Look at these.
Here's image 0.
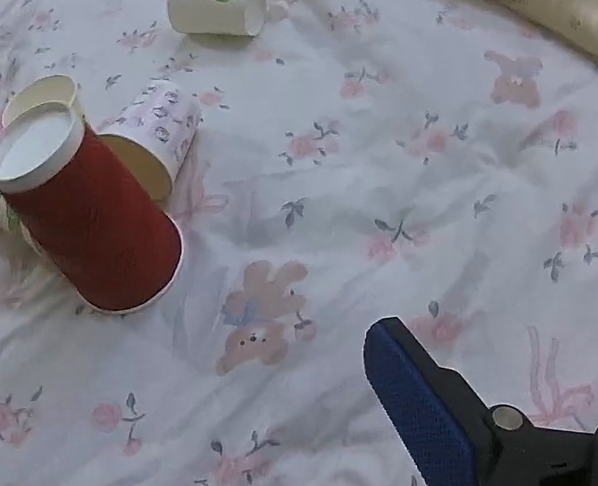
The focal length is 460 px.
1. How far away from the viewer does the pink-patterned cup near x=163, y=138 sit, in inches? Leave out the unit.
11.7
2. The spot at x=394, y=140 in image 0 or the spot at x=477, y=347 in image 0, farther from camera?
spot at x=394, y=140 in image 0
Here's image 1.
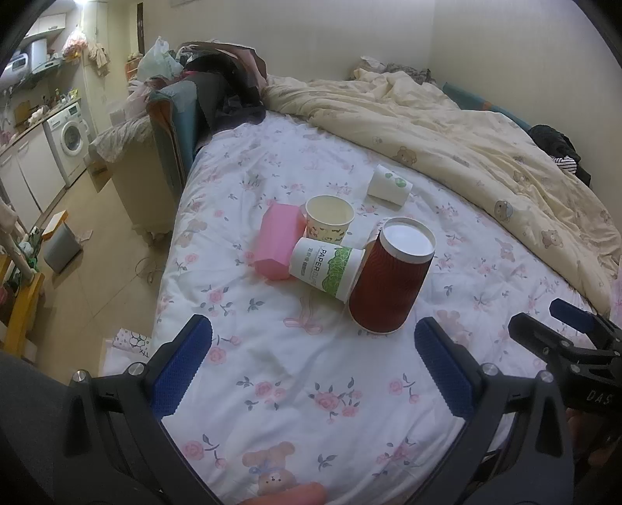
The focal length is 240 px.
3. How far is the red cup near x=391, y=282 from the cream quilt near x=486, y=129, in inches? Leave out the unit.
36.2
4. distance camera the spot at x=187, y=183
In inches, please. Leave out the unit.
18.9
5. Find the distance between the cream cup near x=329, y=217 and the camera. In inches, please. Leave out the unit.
12.8
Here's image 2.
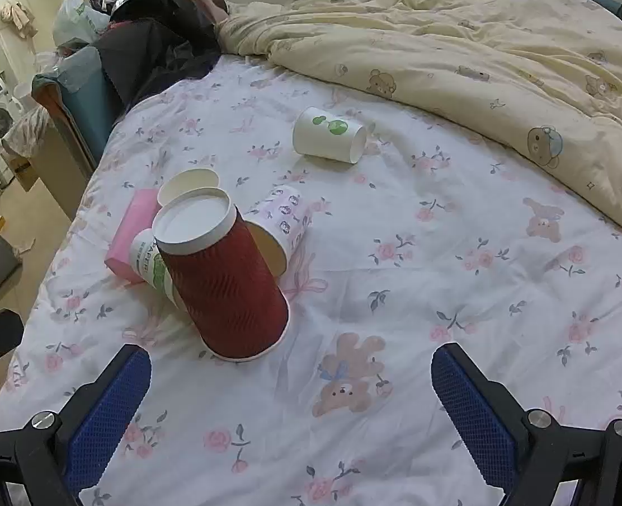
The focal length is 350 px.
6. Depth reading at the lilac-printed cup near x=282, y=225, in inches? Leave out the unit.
12.2
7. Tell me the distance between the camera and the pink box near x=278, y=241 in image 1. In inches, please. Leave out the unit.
12.0
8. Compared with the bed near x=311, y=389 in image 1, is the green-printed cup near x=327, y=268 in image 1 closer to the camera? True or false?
False.
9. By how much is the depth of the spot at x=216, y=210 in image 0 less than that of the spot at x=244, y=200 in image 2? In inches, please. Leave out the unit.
4.3
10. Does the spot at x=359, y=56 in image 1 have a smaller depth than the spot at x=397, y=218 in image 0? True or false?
False.
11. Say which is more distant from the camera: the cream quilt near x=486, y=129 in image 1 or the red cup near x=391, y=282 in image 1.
cream quilt
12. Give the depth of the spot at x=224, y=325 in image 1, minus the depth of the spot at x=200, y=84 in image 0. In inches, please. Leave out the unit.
-5.1
